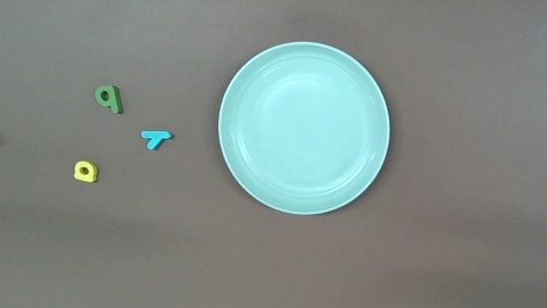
true width of the blue plate at (304, 115) (cm):
19.8
